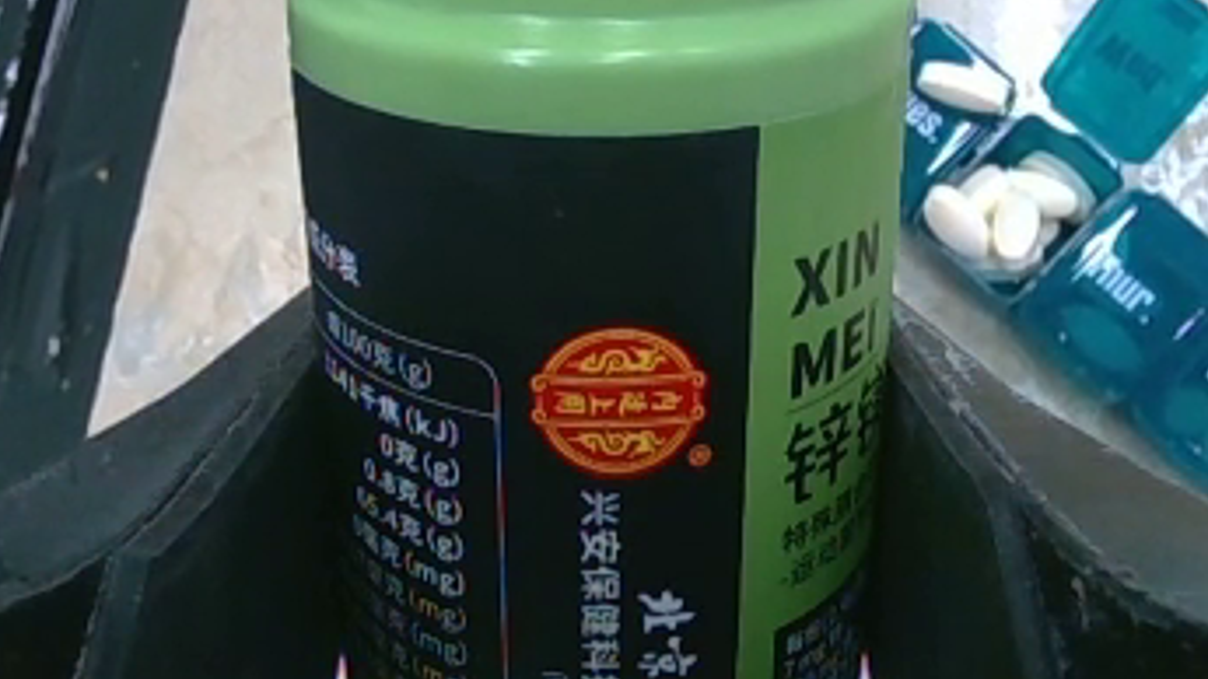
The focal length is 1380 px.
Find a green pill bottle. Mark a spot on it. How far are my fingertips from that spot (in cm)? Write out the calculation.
Where the fingertips would meet: at (606, 316), depth ≈ 14.9 cm
Green pill bottle: at (604, 15), depth ≈ 9.0 cm
Ahead = object depth - fingertip depth = 9.0 - 14.9 = -5.9 cm
Right of the fingertips ≈ 0.0 cm
Down from the fingertips ≈ -2.7 cm
Total distance = √(ahead² + right² + down²) = √((-5.9)² + 0.0² + (-2.7)²) = 6.5 cm
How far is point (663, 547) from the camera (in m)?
0.10
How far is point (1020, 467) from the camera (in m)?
0.09
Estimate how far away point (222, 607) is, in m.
0.09
